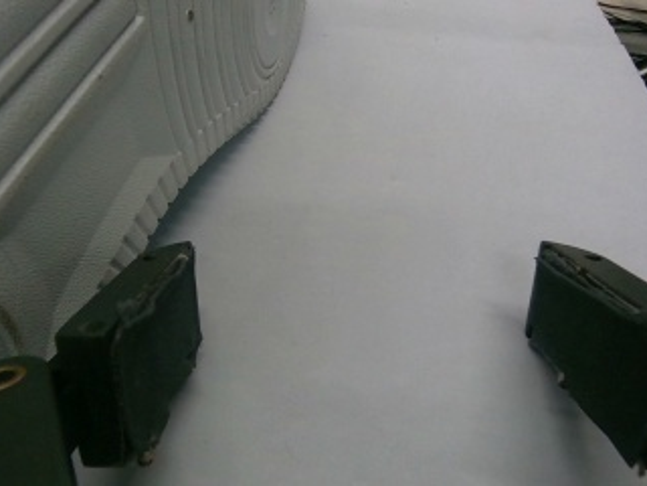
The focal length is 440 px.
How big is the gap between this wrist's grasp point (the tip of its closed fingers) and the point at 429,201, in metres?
0.033

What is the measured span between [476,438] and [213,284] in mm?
70

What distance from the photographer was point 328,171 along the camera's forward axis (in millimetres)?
138

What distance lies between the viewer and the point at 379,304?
10.8 cm

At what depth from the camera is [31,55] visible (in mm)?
68

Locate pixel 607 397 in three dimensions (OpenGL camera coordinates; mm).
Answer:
(45, -25, -69)

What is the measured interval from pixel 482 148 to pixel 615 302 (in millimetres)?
86

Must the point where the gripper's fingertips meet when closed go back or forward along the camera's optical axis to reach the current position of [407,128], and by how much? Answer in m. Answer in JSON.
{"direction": "forward", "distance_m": 0.037}

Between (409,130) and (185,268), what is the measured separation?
9.8 cm

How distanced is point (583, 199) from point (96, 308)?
0.425ft

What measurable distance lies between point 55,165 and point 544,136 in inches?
5.58

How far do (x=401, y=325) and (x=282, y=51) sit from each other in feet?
0.357

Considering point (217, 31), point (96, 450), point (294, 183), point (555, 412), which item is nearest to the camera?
point (96, 450)

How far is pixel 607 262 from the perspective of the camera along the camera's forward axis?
3.12 inches

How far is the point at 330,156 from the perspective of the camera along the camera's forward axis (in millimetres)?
142

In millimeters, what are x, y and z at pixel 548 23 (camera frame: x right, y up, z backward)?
(101, 98, -195)

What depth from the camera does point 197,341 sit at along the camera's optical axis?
0.093m

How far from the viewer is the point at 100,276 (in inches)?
3.64

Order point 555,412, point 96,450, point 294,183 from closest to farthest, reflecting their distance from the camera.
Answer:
point 96,450 → point 555,412 → point 294,183

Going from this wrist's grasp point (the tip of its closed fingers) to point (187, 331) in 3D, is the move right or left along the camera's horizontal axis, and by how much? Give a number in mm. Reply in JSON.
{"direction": "left", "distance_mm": 34}

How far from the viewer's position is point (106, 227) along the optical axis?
95 millimetres

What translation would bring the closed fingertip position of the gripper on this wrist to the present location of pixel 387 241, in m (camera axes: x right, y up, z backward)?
(0.008, 0.007, -0.008)

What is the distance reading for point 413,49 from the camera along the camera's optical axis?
18.2 centimetres

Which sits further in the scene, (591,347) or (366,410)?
(366,410)

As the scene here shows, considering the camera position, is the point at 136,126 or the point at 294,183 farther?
the point at 294,183

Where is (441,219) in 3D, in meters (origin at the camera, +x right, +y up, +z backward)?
(0.033, 0.007, -0.125)

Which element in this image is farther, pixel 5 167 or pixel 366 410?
pixel 366 410
